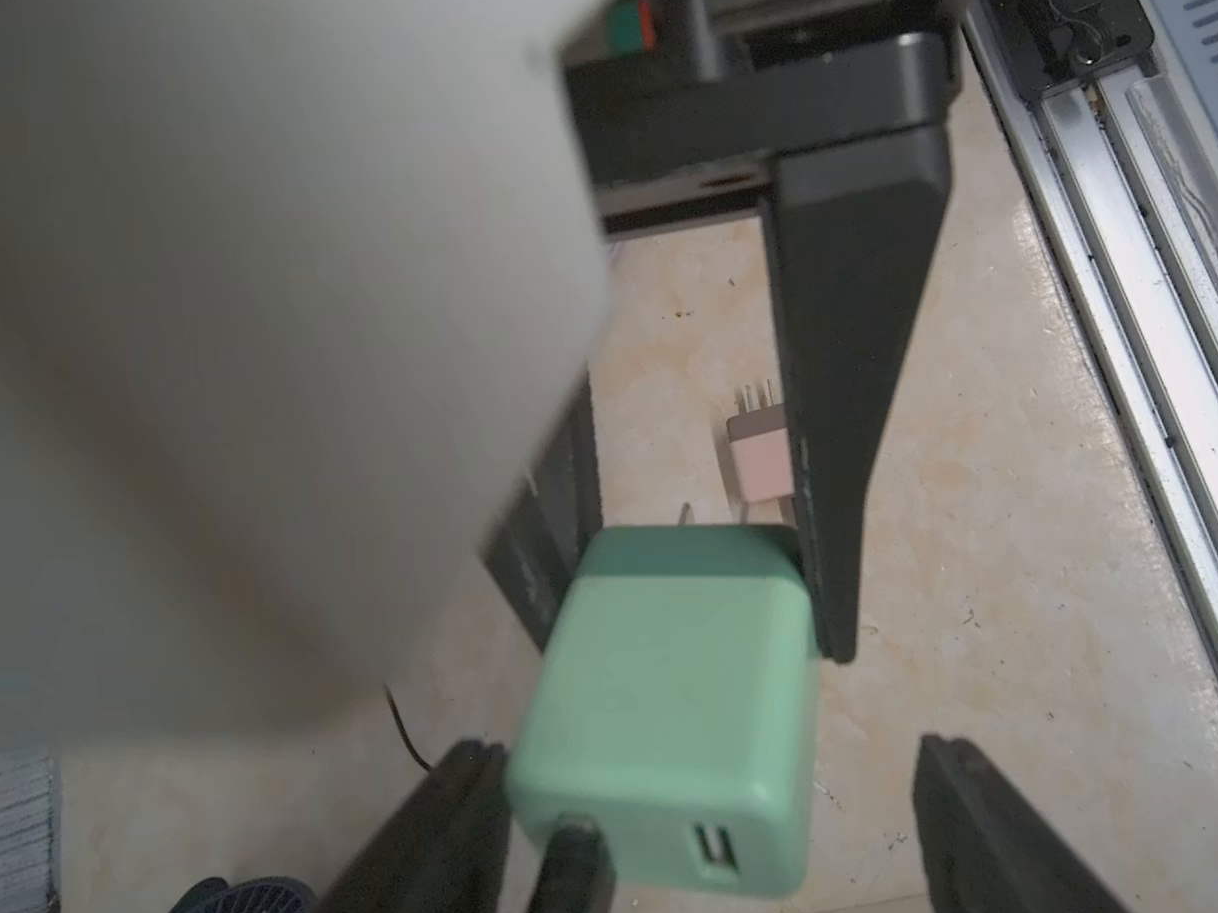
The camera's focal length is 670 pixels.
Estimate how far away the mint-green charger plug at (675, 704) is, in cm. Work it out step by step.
Real size ≈ 3.9 cm
Opposite edges: (534, 695), (815, 714)
Size in pixels = sqrt((815 - 534)^2 + (714 - 695)^2) = 282 px
Depth = focal length * real size / size in pixels = 670 * 3.9 / 282 = 9.3 cm
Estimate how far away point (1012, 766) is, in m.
0.32
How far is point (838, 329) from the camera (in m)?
0.08
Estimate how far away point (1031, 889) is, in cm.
6.4
